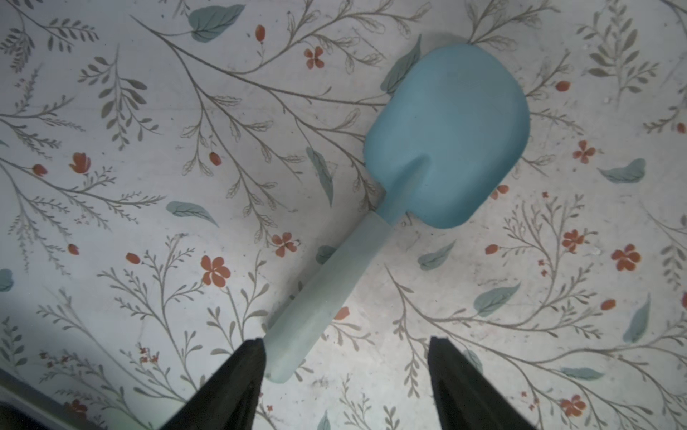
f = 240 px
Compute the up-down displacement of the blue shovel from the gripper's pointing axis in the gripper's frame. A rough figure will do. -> Up by 6 cm.
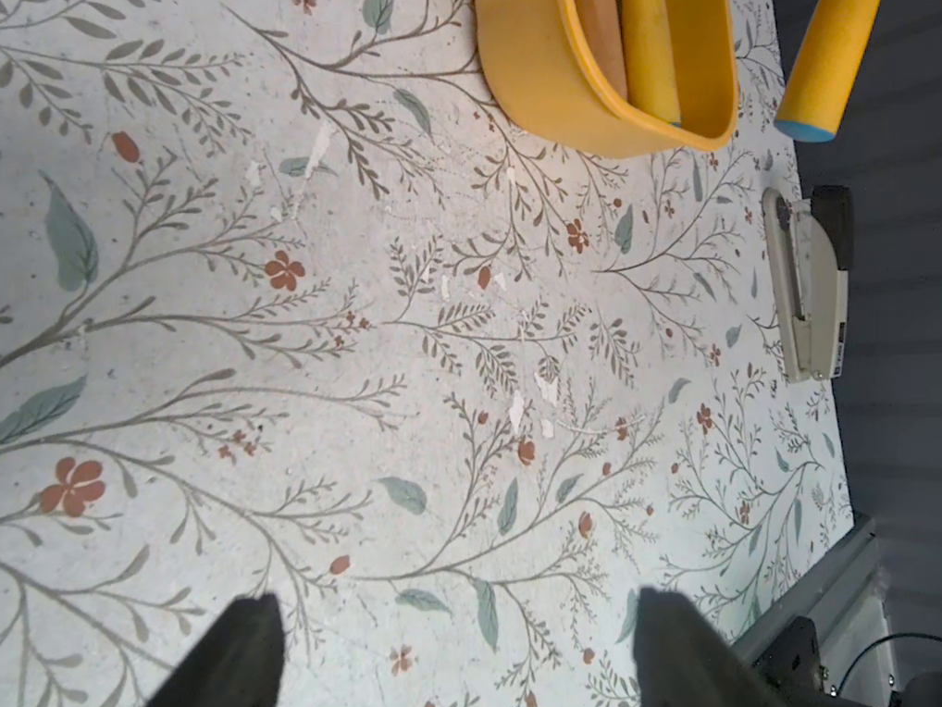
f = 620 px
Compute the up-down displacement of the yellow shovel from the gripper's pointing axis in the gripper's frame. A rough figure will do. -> Up by 6 cm.
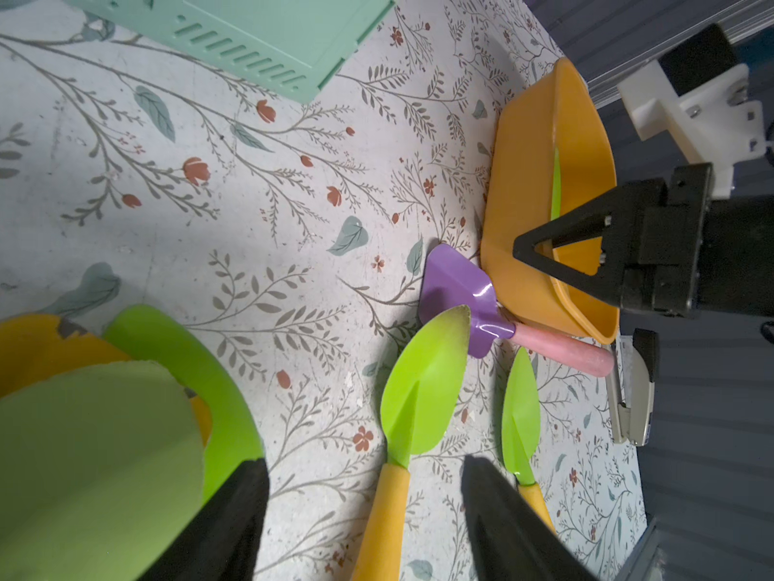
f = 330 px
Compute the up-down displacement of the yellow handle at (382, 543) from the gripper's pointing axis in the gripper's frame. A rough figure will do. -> Down by 9 cm.
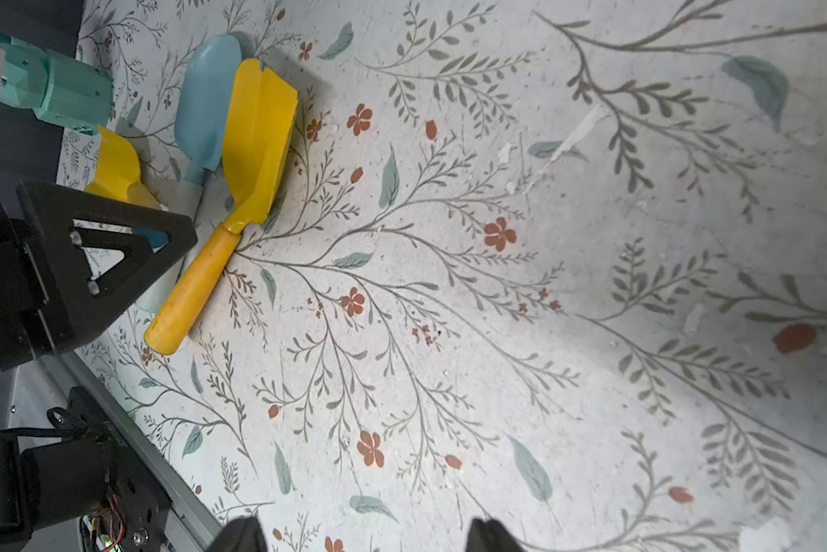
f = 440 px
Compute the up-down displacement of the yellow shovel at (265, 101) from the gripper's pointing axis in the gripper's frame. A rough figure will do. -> Up by 6 cm.
